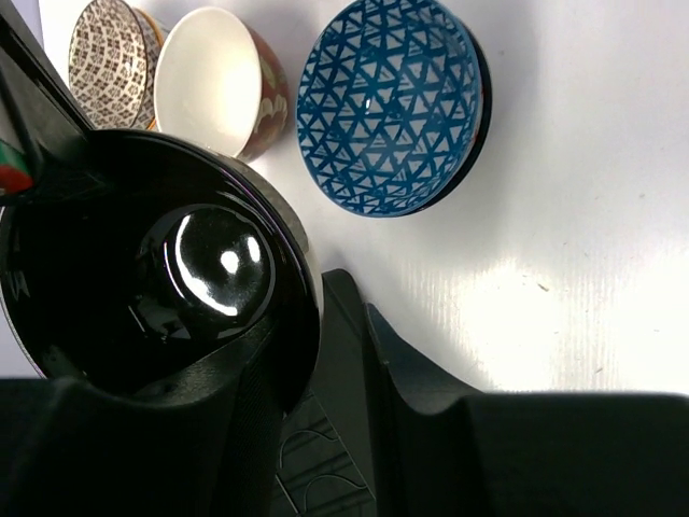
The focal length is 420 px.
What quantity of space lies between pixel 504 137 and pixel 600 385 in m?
0.162

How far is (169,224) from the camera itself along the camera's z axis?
0.562 feet

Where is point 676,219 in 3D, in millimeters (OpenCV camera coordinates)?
(178, -22, 222)

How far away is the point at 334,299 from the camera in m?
0.296

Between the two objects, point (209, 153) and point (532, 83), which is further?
point (532, 83)

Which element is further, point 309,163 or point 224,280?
point 309,163

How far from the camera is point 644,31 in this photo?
21.9 centimetres

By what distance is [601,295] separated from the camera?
9.70 inches

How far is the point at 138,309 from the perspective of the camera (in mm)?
175

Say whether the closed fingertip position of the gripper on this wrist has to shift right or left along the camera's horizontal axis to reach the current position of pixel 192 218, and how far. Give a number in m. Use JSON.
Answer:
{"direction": "left", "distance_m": 0.055}

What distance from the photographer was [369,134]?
0.282 metres

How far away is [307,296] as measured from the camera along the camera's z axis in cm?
12.4

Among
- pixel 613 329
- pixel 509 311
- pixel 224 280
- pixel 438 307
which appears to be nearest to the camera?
pixel 224 280

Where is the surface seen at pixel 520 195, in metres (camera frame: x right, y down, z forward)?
(0.111, -0.041, 0.262)

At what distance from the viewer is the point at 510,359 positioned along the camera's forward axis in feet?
0.917

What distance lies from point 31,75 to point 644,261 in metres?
0.279

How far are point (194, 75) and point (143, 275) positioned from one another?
234 millimetres

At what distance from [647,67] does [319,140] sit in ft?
0.607

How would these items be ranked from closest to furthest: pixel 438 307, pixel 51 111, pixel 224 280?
pixel 51 111
pixel 224 280
pixel 438 307

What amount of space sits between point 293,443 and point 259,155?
0.241 m

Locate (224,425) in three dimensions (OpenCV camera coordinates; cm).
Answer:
(-1.8, 2.4, 6.2)

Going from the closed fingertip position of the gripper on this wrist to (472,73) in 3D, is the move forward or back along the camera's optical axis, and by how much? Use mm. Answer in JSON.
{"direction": "forward", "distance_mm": 52}

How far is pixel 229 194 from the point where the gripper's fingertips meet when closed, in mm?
54

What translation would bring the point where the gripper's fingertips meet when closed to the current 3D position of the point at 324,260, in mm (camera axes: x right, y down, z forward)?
(-9, -19, 199)

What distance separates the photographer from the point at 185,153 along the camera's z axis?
4.68 inches

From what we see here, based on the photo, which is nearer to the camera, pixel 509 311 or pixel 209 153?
pixel 209 153

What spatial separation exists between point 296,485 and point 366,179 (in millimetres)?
269
